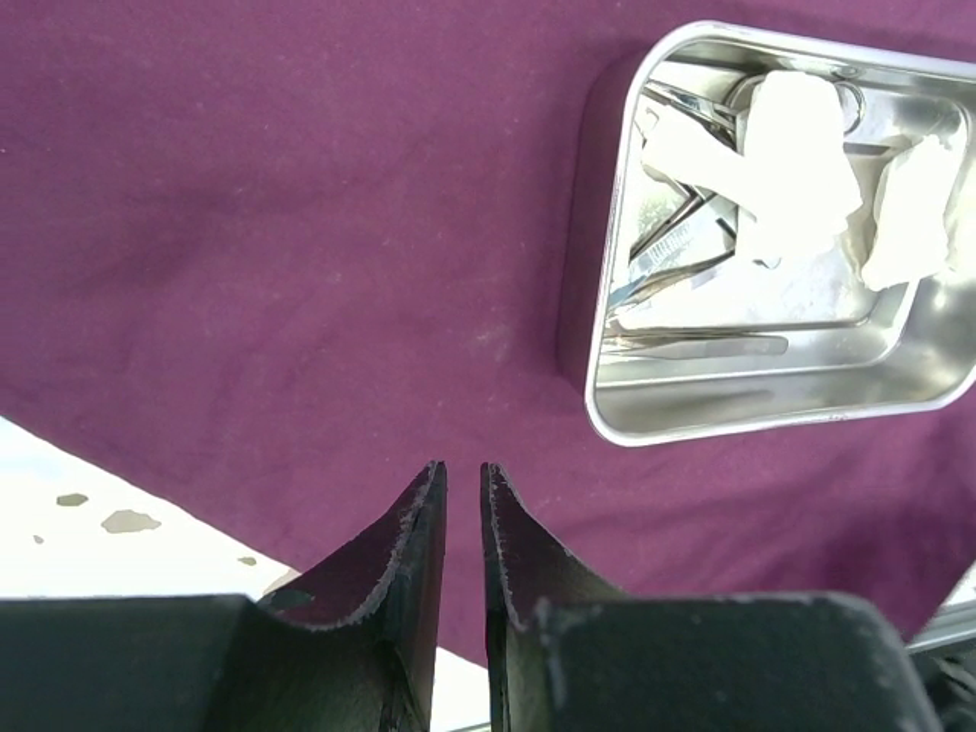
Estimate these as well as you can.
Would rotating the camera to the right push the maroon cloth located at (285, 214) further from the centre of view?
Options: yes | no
yes
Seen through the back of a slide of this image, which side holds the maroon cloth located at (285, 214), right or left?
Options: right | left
right
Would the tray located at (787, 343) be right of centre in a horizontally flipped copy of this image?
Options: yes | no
no
